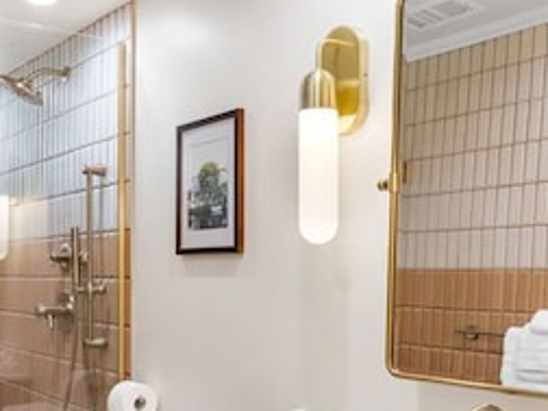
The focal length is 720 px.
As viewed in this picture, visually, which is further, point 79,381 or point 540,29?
point 79,381

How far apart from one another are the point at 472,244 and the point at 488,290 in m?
0.10

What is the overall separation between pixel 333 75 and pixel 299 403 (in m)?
0.81

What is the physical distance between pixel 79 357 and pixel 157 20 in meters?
1.20

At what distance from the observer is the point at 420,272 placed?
156cm

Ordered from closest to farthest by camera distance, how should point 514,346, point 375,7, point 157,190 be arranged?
point 514,346, point 375,7, point 157,190

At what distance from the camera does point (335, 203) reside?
5.61 ft

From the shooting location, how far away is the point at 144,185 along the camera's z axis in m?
2.41

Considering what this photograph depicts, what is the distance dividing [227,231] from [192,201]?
193 mm

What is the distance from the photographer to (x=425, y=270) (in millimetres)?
1557

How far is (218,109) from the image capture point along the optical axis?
2138 mm

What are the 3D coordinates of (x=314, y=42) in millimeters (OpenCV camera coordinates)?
(91, -400, 1865)

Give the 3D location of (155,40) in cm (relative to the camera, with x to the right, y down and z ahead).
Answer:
(-40, -54, 242)

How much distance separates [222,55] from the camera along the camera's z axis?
7.02 feet

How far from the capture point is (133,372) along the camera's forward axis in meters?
2.42

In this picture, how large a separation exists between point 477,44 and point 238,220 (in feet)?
2.60

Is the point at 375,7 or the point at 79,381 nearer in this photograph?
the point at 375,7

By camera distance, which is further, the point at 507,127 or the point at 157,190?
the point at 157,190

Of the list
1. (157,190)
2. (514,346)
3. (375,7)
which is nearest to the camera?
(514,346)

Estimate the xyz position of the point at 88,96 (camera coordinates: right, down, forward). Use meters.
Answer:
(-0.68, -0.39, 2.61)

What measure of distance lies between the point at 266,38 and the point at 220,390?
3.26 feet

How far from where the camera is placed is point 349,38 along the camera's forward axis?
1.77 m

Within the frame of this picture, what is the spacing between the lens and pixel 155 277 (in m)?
2.35
